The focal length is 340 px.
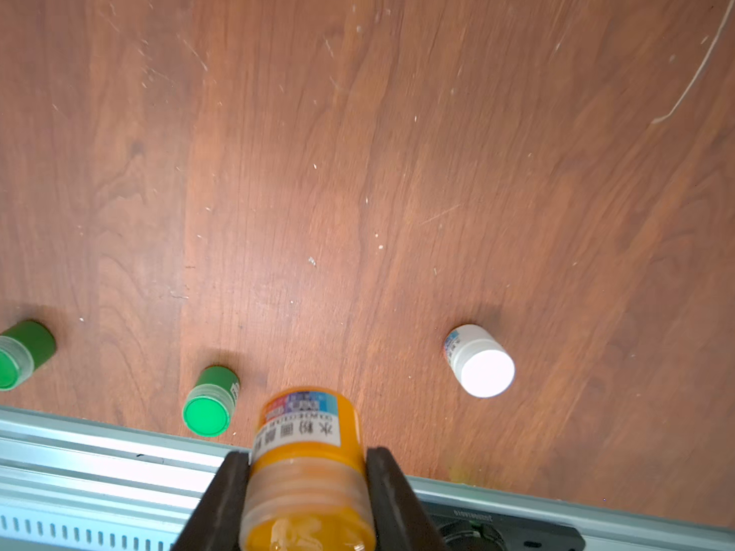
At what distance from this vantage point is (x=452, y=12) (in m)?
0.192

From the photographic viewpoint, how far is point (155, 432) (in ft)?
0.813

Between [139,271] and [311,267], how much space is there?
0.118m

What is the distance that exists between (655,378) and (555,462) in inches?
3.68

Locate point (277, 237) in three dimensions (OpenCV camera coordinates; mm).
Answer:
(-60, -23, 215)

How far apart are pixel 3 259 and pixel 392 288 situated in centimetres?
26.6

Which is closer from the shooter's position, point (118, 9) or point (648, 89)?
point (118, 9)

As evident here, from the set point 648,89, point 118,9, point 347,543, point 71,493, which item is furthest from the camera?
point 71,493

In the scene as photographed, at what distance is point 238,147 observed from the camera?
0.195m

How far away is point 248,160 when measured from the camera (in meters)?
0.199

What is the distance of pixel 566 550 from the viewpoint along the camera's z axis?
32.0 cm

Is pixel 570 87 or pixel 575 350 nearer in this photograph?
pixel 570 87

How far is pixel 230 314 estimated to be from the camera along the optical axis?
226 mm

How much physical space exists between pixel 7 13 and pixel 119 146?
0.269ft

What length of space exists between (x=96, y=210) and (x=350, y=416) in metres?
0.213

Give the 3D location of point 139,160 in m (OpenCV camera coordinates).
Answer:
(-0.141, -0.066, 0.189)

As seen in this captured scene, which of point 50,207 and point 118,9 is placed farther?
point 50,207

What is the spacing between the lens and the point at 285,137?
198 mm

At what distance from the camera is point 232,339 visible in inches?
9.13

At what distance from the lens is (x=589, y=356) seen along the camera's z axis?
0.272m

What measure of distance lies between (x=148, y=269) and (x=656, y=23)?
12.70 inches

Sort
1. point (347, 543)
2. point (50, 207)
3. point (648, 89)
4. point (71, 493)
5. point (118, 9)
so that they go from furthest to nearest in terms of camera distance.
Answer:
point (71, 493) → point (648, 89) → point (50, 207) → point (118, 9) → point (347, 543)

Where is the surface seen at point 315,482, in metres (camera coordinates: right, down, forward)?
(-0.011, 0.041, 0.070)
